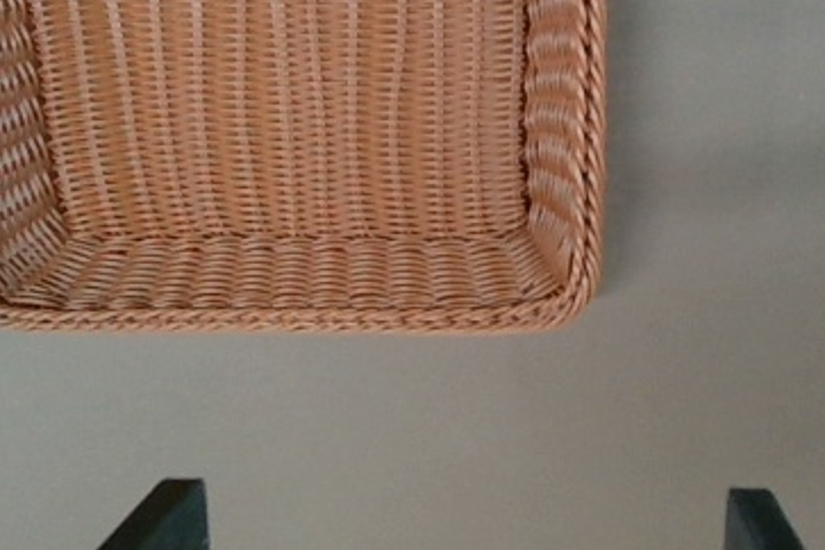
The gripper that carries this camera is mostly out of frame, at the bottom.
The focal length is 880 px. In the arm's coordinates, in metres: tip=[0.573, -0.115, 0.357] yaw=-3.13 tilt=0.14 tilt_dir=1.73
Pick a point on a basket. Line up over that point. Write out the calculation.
Basket: at (235, 85)
Going straight down, the gripper lands at: (492, 176)
Gap right in the image ≈ -0.143 m
Gap up in the image ≈ 0.056 m
Image right, in the arm's axes = (cos(yaw), sin(yaw)) = (cos(-3.13), sin(-3.13)) = (-1.000, -0.012)
Image up, in the arm's axes = (-sin(yaw), cos(yaw)) = (0.012, -1.000)
Move = gap right × image right + gap up × image up = -0.143 × (-1.000, -0.012) + 0.056 × (0.012, -1.000) = (0.144, -0.054) m
Target = tip + move = (0.573, -0.115) + (0.144, -0.054) = (0.717, -0.169) m
Distance to move = √(0.144² + (-0.054)²) = 0.154 m
Lined up already (within 0.02 m)? 0.154 ≥ 0.02, so no
